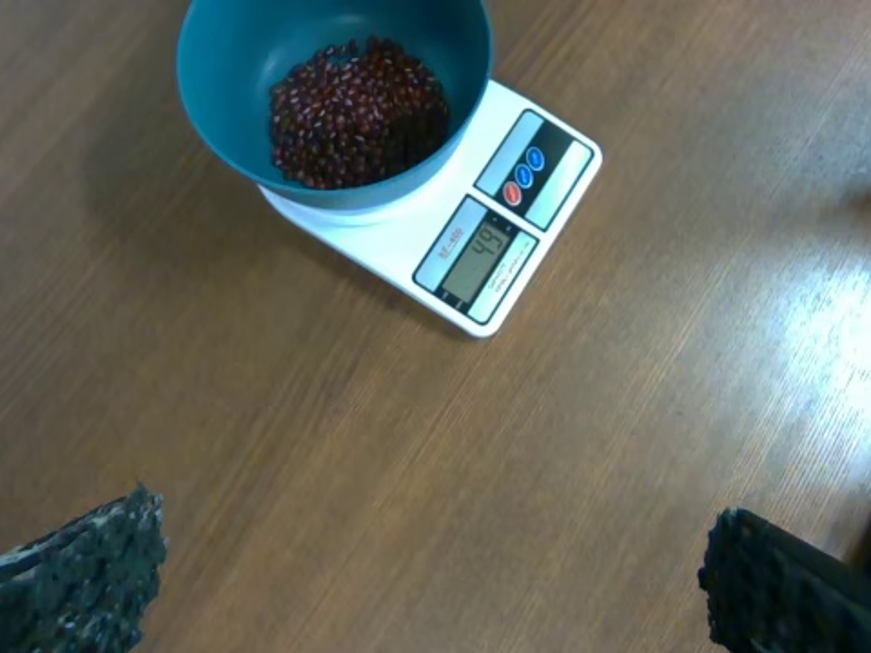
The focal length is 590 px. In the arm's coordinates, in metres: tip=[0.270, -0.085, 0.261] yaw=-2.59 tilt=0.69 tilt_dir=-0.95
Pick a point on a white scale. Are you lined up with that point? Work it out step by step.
White scale: at (456, 242)
Where the gripper would land if lowered vertically: (465, 485)
Gap right in the image ≈ -0.006 m
Gap up in the image ≈ 0.150 m
Image right, in the arm's axes = (cos(yaw), sin(yaw)) = (cos(-2.59), sin(-2.59)) = (-0.852, -0.524)
Image up, in the arm's axes = (-sin(yaw), cos(yaw)) = (0.524, -0.852)
Move = gap right * image right + gap up * image up = -0.006 * (-0.852, -0.524) + 0.150 * (0.524, -0.852) = (0.084, -0.125) m
Target = tip + move = (0.270, -0.085) + (0.084, -0.125) = (0.354, -0.210) m
Length of the move = sqrt(0.084^2 + (-0.125)^2) = 0.151 m
Lined up (within 0.02 m)? 0.151 >= 0.02, so no
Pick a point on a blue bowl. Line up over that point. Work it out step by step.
Blue bowl: at (247, 37)
Where the gripper would land if lowered vertically: (465, 485)
Gap right in the image ≈ -0.131 m
Gap up in the image ≈ 0.260 m
Image right, in the arm's axes = (cos(yaw), sin(yaw)) = (cos(-2.59), sin(-2.59)) = (-0.852, -0.524)
Image up, in the arm's axes = (-sin(yaw), cos(yaw)) = (0.524, -0.852)
Move = gap right * image right + gap up * image up = -0.131 * (-0.852, -0.524) + 0.260 * (0.524, -0.852) = (0.248, -0.153) m
Target = tip + move = (0.270, -0.085) + (0.248, -0.153) = (0.518, -0.238) m
Length of the move = sqrt(0.248^2 + (-0.153)^2) = 0.291 m
Already lined up (within 0.02 m)? 0.291 >= 0.02, so no
